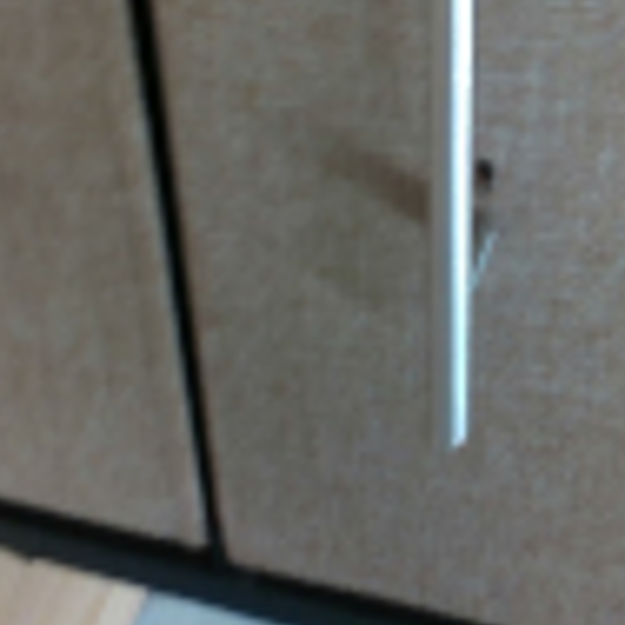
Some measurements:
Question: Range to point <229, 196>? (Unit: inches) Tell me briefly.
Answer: The distance from the camera to point <229, 196> is 11.7 in.

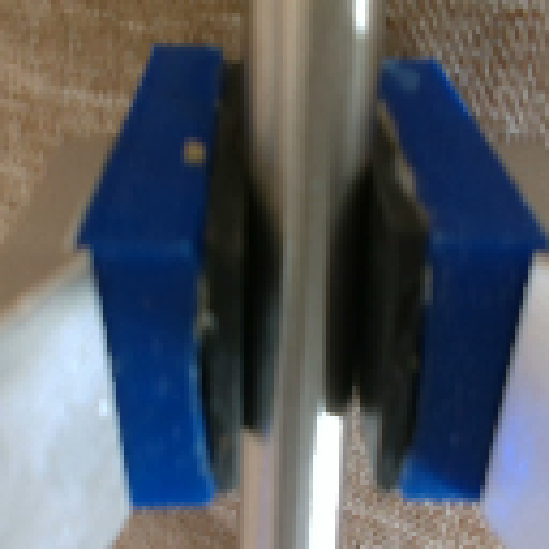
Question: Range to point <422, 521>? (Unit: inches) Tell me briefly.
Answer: The distance from the camera to point <422, 521> is 11.7 in.

